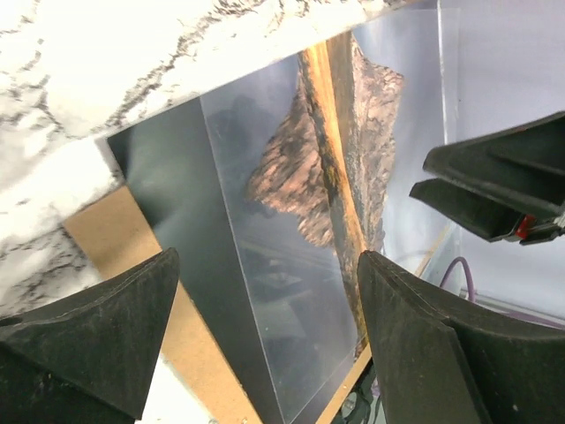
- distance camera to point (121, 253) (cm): 16.8
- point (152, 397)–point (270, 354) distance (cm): 9.1
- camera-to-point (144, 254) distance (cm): 17.6
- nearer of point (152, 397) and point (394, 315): point (394, 315)
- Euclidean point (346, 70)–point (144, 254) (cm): 21.0
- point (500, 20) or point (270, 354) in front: point (270, 354)
